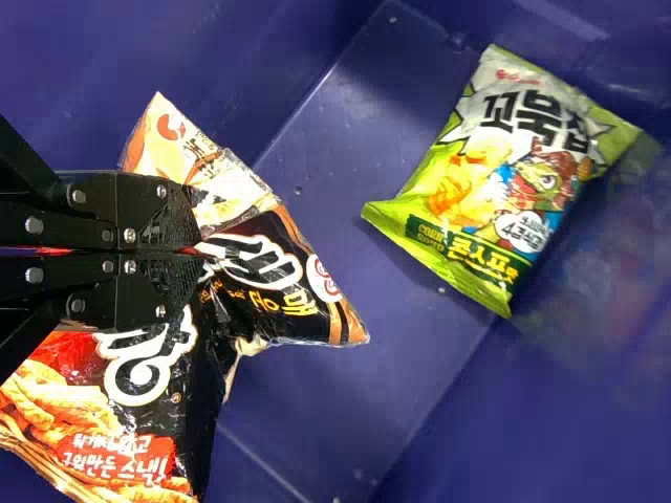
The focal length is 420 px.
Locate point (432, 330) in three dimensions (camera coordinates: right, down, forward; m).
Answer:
(0.061, 0.054, 0.271)

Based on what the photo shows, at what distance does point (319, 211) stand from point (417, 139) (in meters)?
0.08

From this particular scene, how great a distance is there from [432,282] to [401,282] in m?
0.02

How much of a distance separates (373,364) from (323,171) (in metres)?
0.14

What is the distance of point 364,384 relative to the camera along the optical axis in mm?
274

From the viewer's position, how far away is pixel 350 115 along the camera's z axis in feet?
0.97

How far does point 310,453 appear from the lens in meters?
0.27

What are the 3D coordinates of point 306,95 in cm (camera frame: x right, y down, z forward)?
(-2.4, -11.2, 30.0)

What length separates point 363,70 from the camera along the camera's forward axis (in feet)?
0.97

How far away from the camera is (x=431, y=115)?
286mm

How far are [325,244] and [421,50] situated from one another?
0.15 meters

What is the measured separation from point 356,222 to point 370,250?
0.86 inches

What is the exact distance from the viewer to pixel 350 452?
0.886ft

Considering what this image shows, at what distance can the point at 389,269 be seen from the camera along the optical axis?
279mm

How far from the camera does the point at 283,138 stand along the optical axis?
0.986 ft

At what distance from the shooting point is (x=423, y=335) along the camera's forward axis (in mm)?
272

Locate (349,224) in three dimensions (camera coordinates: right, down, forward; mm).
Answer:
(7, -17, 285)

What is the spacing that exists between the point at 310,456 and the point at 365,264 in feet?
0.44
